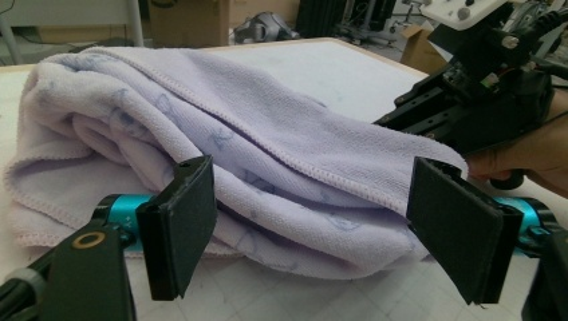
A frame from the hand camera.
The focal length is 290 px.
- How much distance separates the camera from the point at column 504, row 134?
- 19.1 cm.
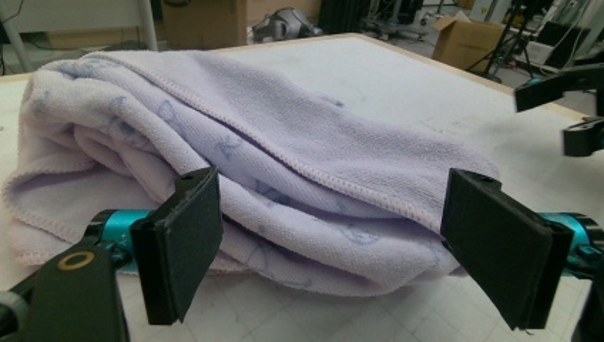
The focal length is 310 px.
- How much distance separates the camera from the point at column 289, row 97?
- 18.0 cm.
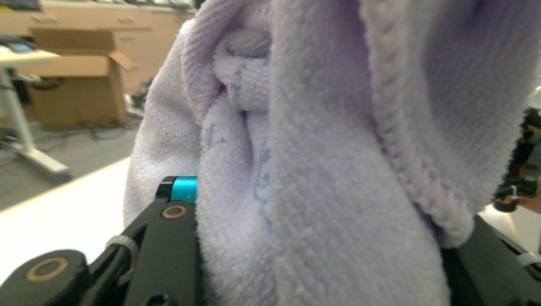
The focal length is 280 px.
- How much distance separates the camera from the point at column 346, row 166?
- 5.2 cm.
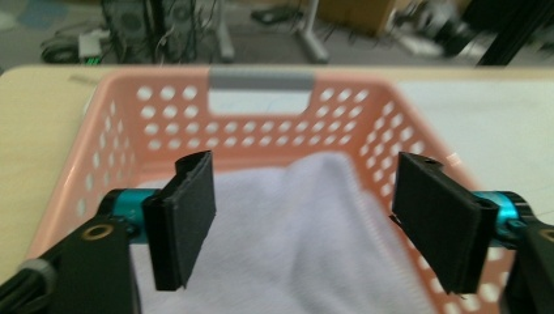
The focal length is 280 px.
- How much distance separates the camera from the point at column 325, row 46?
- 200.7 cm.
